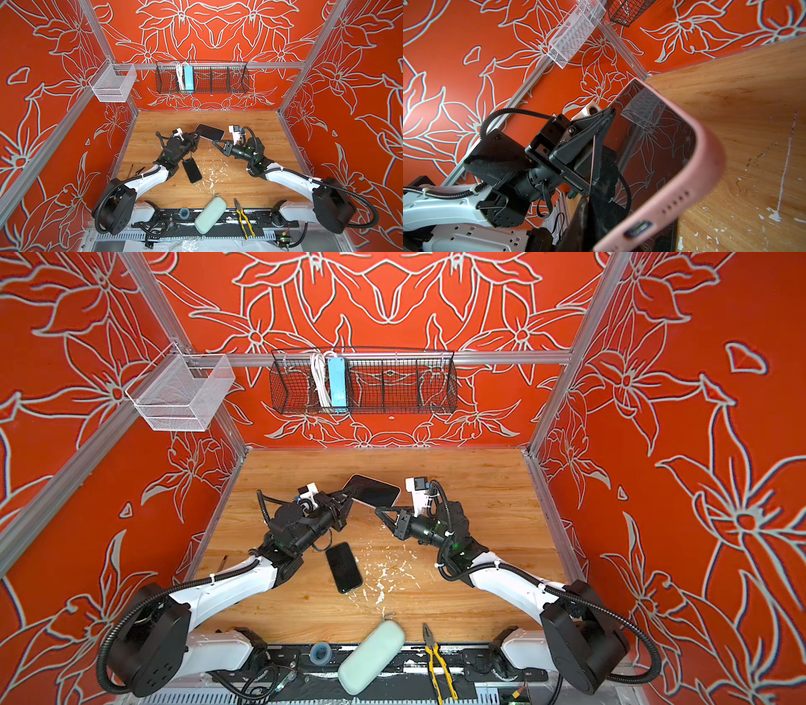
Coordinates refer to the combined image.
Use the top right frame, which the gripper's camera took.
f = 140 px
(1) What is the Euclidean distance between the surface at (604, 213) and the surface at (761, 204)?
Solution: 28 cm
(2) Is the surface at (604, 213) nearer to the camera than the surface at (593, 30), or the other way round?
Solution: the surface at (604, 213)
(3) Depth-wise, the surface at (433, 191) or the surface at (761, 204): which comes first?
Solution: the surface at (761, 204)
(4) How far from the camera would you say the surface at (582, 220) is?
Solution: 7 cm
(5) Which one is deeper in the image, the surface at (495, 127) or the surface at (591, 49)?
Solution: the surface at (591, 49)
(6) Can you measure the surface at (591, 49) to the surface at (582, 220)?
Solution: 74 cm
